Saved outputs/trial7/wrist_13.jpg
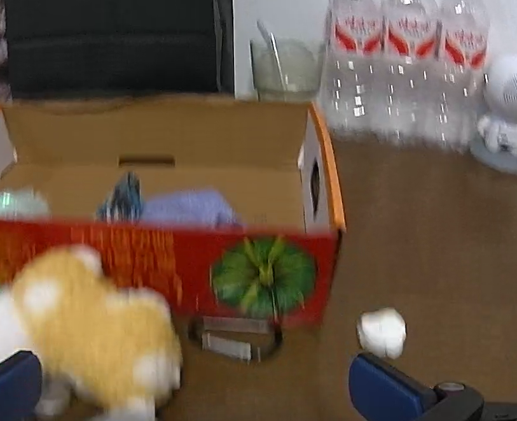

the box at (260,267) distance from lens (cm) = 25.4
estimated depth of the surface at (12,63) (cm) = 48.4
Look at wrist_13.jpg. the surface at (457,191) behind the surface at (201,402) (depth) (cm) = 22.8
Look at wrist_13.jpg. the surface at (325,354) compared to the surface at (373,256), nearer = surface at (325,354)
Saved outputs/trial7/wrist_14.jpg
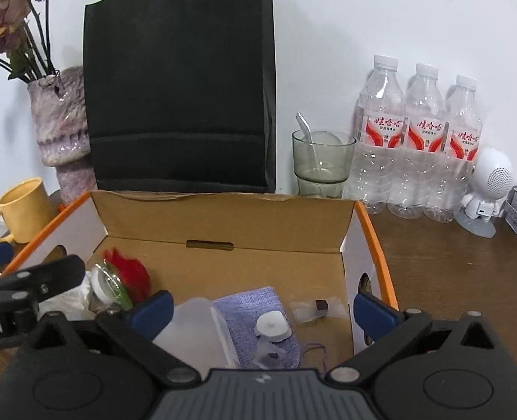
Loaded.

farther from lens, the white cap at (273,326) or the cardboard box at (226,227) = cardboard box
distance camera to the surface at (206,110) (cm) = 29.2
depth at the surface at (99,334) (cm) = 7.2
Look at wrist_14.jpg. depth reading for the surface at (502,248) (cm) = 30.5
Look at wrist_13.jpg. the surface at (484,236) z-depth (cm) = 38.2
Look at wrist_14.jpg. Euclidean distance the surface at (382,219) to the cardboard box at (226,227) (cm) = 22.8
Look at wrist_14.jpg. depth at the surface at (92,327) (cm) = 7.4
